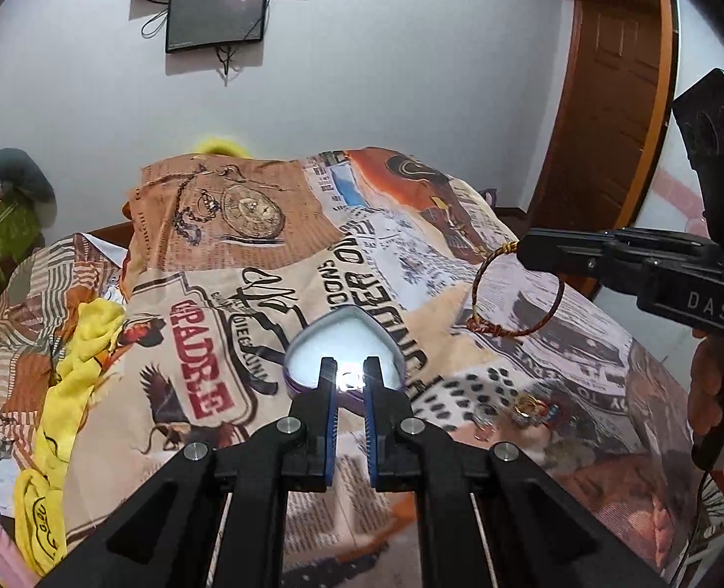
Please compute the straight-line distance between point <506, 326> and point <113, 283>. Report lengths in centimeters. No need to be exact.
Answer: 68 centimeters
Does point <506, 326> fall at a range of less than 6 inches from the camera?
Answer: no
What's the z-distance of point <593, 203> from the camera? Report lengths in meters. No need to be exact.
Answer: 1.44 meters
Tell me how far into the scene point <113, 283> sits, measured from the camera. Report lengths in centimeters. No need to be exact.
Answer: 46 centimeters
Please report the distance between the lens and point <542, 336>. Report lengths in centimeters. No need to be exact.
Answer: 30 centimeters
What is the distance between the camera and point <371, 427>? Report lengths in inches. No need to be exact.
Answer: 3 inches
